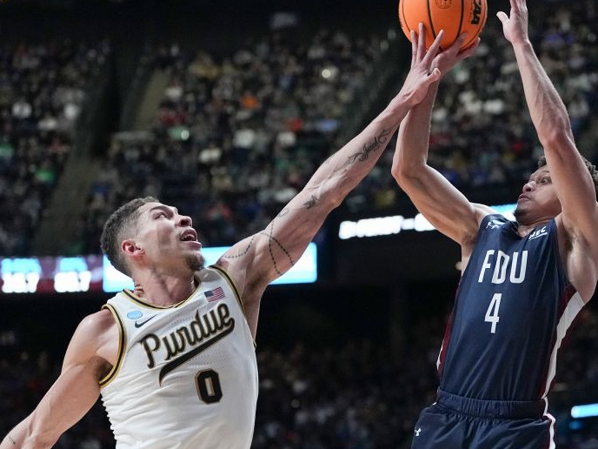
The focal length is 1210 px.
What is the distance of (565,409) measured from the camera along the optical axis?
57.6 feet

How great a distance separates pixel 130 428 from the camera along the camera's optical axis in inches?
170

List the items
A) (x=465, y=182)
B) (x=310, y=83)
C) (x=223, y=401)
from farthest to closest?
(x=310, y=83)
(x=465, y=182)
(x=223, y=401)

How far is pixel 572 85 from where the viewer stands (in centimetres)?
2096

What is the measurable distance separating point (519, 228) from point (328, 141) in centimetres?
1701

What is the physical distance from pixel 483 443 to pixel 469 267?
2.56 feet

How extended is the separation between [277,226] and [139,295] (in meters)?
0.61

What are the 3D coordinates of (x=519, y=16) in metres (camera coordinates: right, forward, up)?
(0.90, 4.95, 0.85)

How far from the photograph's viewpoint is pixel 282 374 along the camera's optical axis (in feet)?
71.6

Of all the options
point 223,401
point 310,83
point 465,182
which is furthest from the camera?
point 310,83

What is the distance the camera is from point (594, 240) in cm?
476

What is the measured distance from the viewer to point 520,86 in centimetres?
2146

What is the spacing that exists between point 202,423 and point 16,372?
18.2 m

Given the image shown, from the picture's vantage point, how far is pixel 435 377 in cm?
2017

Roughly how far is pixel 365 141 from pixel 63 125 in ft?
64.7

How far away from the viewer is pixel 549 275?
15.7ft

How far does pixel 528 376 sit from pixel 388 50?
21.3 meters

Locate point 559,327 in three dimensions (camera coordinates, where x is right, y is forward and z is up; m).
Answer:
(1.03, 4.78, -0.41)

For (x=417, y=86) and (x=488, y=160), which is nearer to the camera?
(x=417, y=86)

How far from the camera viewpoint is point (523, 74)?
480cm

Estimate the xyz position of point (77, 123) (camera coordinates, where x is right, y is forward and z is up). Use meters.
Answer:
(-4.48, 24.46, 2.03)

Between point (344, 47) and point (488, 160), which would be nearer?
point (488, 160)

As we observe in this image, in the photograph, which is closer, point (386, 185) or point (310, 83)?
point (386, 185)
